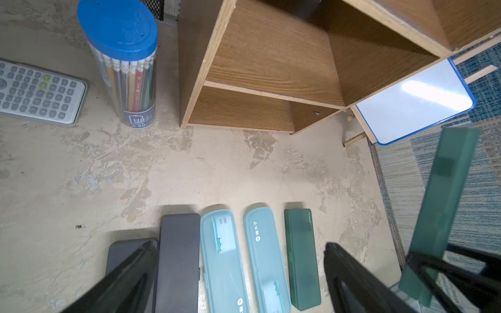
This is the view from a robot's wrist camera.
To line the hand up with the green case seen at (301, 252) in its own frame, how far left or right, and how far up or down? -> right 13.7 centimetres, down 29.0 centimetres
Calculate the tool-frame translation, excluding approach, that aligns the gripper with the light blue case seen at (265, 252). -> right 4.8 centimetres, down 26.3 centimetres
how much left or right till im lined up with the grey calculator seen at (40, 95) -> left 32.5 centimetres
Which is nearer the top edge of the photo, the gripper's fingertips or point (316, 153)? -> point (316, 153)
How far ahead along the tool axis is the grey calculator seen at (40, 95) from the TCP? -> 22.8 centimetres
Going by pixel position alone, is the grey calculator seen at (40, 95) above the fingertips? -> yes
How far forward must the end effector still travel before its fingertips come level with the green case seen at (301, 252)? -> 20.1 centimetres
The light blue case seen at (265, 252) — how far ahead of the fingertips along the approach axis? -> 18.3 centimetres
